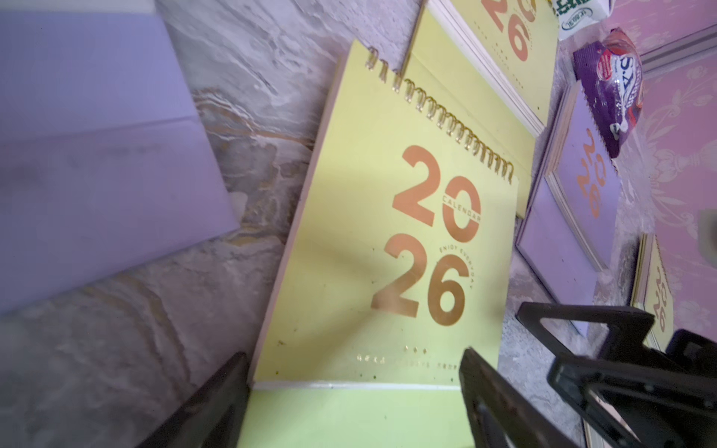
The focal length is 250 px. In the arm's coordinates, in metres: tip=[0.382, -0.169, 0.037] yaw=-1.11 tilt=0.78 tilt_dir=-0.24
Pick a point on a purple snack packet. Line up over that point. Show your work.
Purple snack packet: at (608, 64)
Going straight down, the gripper lands at: (343, 353)
Error right in the image ≈ 0.340 m
Error up in the image ≈ 0.238 m
Image right, in the arm's axes = (cos(yaw), sin(yaw)) = (cos(-1.11), sin(-1.11)) = (0.445, -0.896)
Image up, in the arm's axes = (-sin(yaw), cos(yaw)) = (0.896, 0.445)
Move = error right × image right + error up × image up = 0.340 × (0.445, -0.896) + 0.238 × (0.896, 0.445) = (0.365, -0.199) m
New position = tip + move = (0.382, -0.169) + (0.365, -0.199) = (0.747, -0.368) m
Distance to move = √(0.365² + (-0.199)²) = 0.416 m
Lined up before the move (within 0.02 m)? 0.416 ≥ 0.02, so no
